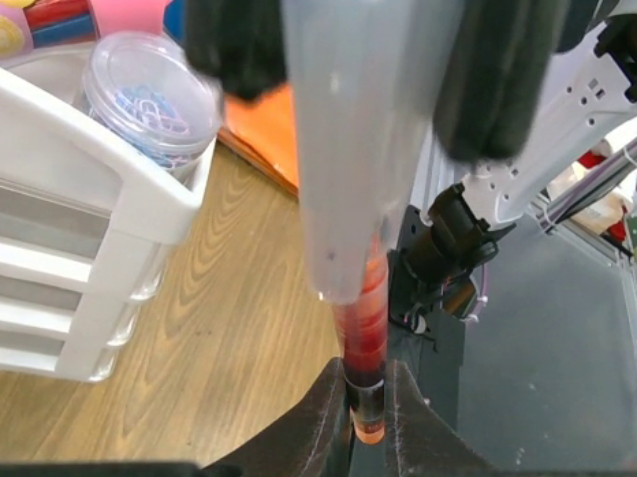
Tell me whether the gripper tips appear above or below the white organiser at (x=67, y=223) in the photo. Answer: below
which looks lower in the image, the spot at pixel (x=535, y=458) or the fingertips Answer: the spot at pixel (x=535, y=458)
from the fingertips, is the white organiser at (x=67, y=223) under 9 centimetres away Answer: no
